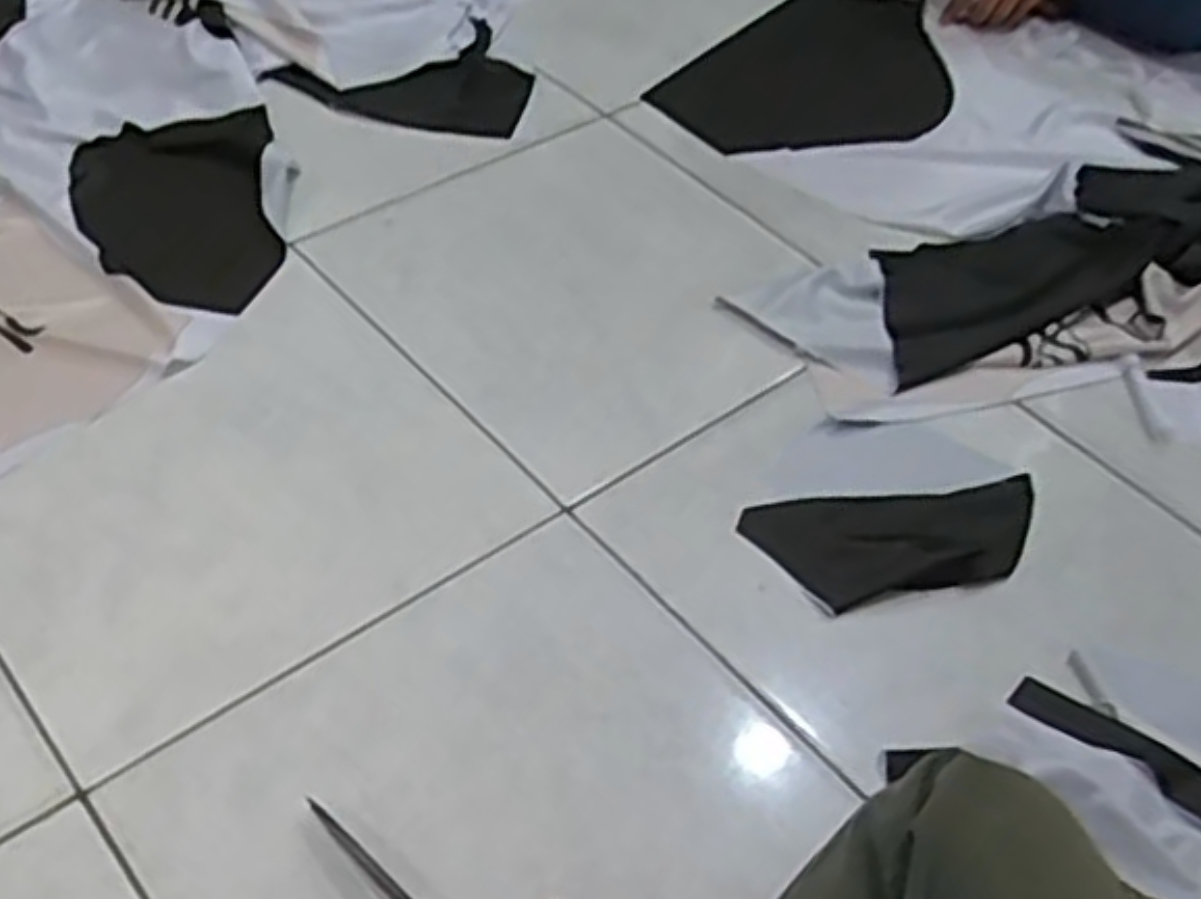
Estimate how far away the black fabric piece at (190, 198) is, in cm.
107.6
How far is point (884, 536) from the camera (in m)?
0.88
